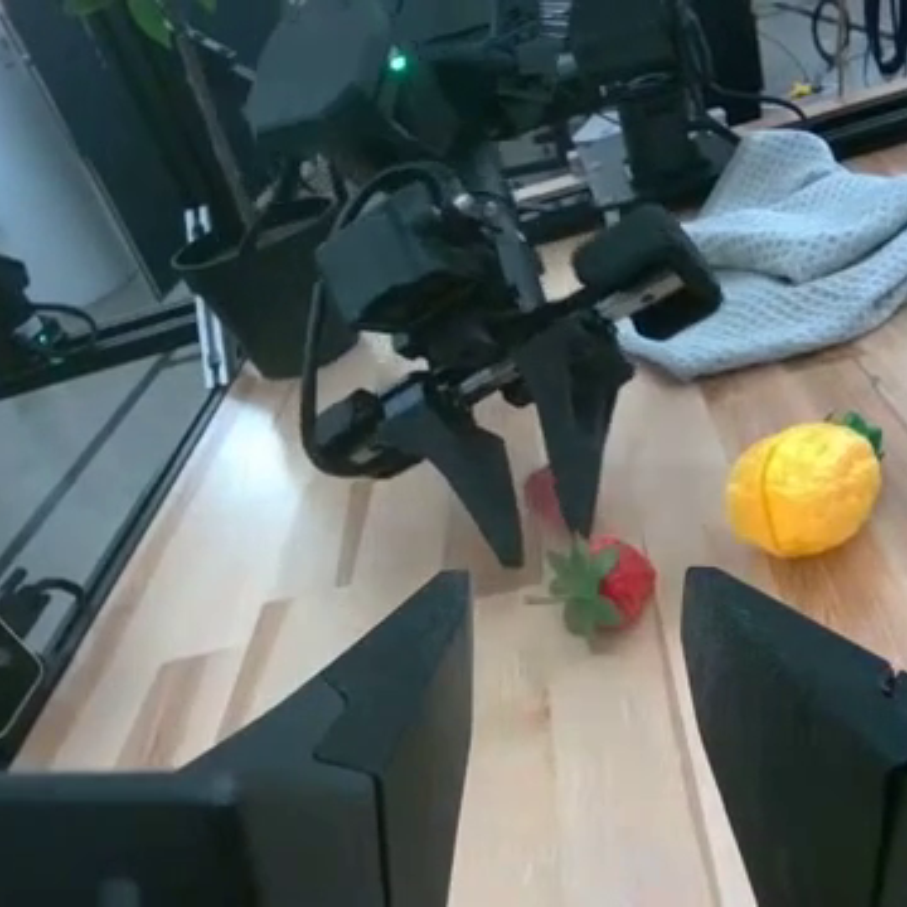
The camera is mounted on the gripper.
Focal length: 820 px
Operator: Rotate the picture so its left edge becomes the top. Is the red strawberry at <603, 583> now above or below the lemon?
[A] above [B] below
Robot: A
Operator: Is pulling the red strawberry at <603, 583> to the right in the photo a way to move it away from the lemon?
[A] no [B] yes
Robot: A
